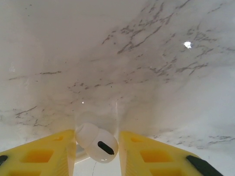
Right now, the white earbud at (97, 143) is 0.2 inches from the gripper tips.
